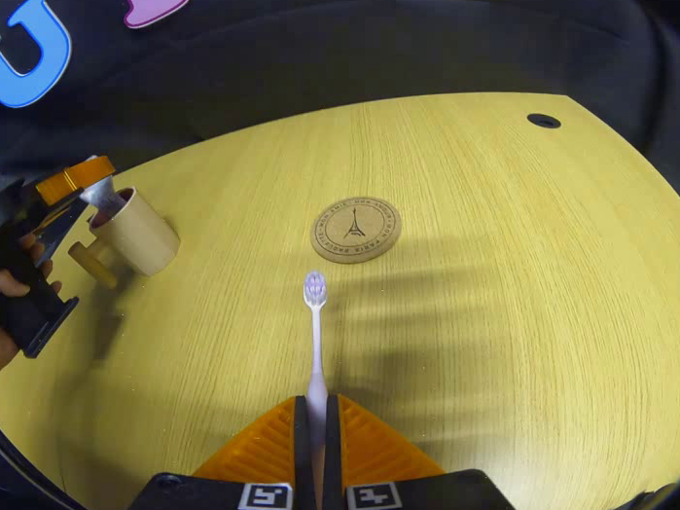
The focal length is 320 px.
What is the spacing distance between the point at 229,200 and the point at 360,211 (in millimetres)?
199

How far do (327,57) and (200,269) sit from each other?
16.46 inches

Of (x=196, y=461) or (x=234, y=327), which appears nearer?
(x=196, y=461)

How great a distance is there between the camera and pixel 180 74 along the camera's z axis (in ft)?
1.339

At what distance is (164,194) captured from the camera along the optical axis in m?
0.471

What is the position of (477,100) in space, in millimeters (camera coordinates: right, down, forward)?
(253, -311, 457)

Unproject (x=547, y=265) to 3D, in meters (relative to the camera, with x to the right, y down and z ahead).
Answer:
(0.188, 0.008, 0.238)

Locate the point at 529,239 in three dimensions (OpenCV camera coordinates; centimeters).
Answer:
(18.2, -1.8, 26.0)

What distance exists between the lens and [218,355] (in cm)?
25.2

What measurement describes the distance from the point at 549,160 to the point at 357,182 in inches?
10.31

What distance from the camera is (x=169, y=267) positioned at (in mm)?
349

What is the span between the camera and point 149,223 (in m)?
0.316

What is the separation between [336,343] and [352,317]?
0.091 ft

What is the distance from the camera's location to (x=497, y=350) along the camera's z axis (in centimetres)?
20.3

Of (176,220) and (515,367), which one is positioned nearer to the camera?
(515,367)

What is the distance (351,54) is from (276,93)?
156mm

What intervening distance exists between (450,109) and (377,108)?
13.1 cm

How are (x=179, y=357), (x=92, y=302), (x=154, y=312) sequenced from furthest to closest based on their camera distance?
(x=92, y=302) → (x=154, y=312) → (x=179, y=357)

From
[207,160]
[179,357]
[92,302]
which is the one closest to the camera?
[179,357]

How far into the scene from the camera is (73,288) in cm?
37.5

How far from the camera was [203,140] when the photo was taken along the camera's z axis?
0.567 meters

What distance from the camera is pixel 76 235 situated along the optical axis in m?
0.478

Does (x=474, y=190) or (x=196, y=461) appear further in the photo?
(x=474, y=190)
